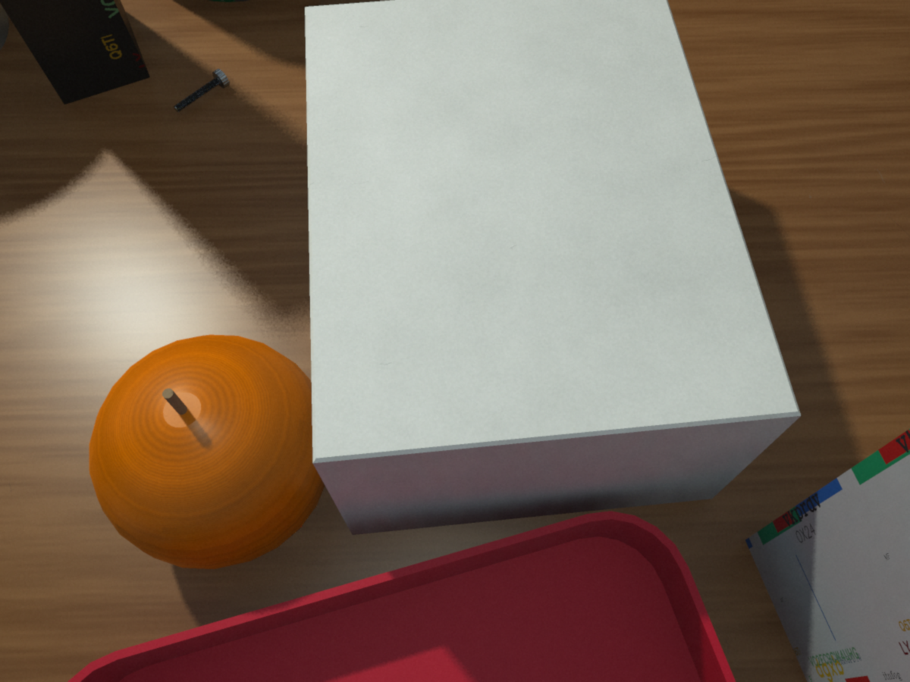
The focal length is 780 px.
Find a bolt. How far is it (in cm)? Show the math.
Position in the image: (201, 92)
Endpoints: (174, 109), (225, 75)
Span in the image = √((225 − 174)² + (109 − 75)²) = 61 px
Physical span ≈ 2.4 cm
Depth = focal length × physical span ÷ span in the image = 780 × 2.4 ÷ 61 = 30.7 cm
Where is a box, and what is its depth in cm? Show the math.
Position in the image: (523, 267)
Endpoints: (309, 272), (744, 239)
Span in the image = √((744 − 309)² + (272 − 239)²) = 436 px
Physical span ≈ 10.7 cm
Depth = focal length × physical span ÷ span in the image = 780 × 10.7 ÷ 436 = 19.1 cm
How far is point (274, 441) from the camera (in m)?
0.19
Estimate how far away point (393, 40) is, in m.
0.22
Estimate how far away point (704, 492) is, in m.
0.22
